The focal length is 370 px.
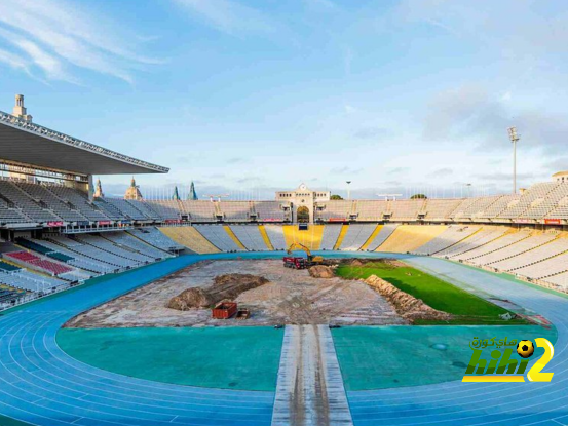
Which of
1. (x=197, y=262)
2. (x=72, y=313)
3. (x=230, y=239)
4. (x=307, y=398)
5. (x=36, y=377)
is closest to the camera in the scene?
(x=307, y=398)

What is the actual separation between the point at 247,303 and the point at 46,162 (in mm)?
36194

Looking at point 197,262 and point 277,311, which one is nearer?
point 277,311

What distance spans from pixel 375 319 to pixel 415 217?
54.8 meters

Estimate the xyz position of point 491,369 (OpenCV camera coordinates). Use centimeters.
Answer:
(917, 689, 1595)

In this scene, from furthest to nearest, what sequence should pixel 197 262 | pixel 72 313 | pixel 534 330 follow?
pixel 197 262
pixel 72 313
pixel 534 330

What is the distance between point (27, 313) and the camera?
85.9ft

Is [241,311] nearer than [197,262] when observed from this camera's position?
Yes

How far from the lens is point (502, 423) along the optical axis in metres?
11.8

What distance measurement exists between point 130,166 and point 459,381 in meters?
50.5

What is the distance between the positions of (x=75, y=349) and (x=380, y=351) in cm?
1570

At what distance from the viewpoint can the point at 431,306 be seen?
26.6m

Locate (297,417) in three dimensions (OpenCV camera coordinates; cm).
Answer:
(46, 691, 1241)

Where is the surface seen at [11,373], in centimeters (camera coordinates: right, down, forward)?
(-1204, 710, 1665)

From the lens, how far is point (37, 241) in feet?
143

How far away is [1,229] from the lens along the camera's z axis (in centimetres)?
4025

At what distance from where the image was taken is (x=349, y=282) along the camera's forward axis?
3643cm

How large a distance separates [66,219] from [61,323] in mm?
27776

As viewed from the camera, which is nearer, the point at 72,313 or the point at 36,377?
the point at 36,377

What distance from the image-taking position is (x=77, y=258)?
43412 millimetres

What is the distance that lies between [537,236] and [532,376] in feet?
129

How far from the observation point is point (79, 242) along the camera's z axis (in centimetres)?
4884

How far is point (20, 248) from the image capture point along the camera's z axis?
39.7 meters
